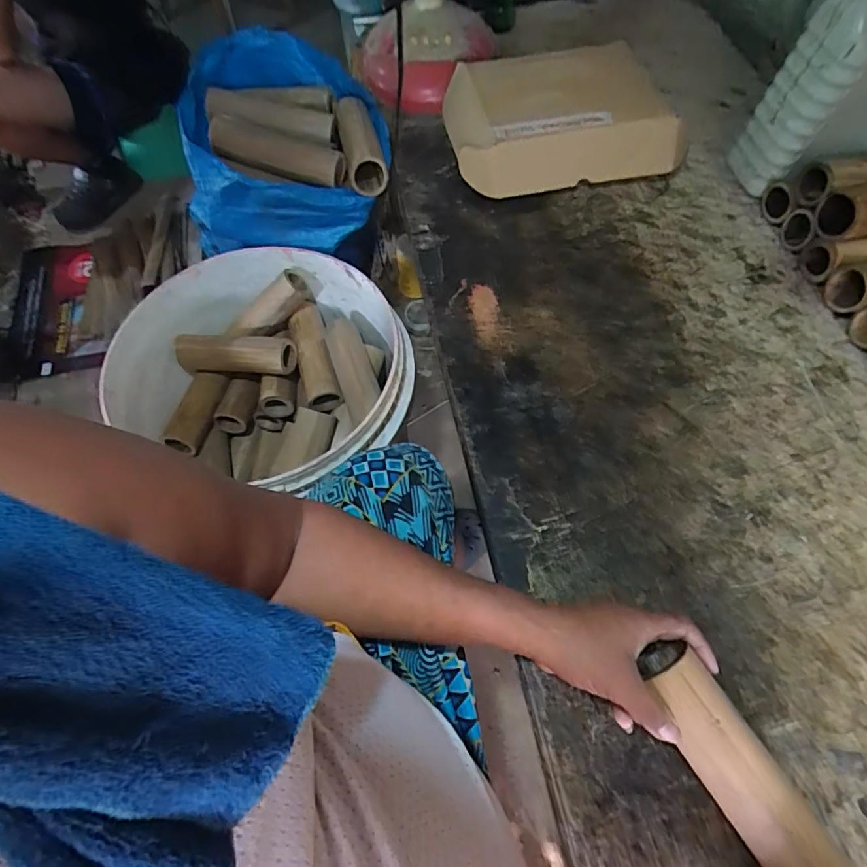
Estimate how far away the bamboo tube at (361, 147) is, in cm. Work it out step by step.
Opposite edges: (352, 97), (372, 198)
Real span: about 14.8 cm
Apparent span = sqrt((372 - 352)^2 + (198 - 97)^2) = 103 px
Focal length: about 510 px
Depth = focal length * real span / apparent span = 510 * 14.8 / 103 = 73.3 cm
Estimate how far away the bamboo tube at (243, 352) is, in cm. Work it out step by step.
Opposite edges: (174, 354), (296, 356)
Real span: about 18.4 cm
Apparent span = sqrt((296 - 174)^2 + (356 - 354)^2) = 122 px
Depth = focal length * real span / apparent span = 510 * 18.4 / 122 = 76.9 cm
